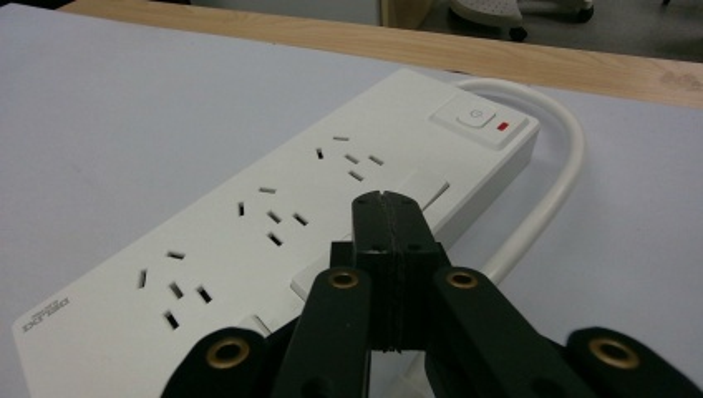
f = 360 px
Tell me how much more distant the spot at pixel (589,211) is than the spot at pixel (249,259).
Depth difference is 0.029 metres.
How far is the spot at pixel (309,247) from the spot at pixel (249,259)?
They're about 0.022 metres apart.
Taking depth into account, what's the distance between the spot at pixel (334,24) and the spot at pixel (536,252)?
Around 0.305 metres.
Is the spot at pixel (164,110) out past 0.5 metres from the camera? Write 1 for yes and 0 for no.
0
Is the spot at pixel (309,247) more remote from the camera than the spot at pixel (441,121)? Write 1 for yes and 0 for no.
0
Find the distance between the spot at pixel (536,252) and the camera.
Roughly 0.149 metres from the viewpoint.
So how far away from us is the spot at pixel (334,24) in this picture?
Estimated at 0.361 metres.
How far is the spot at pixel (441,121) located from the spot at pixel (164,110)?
roughly 0.192 metres
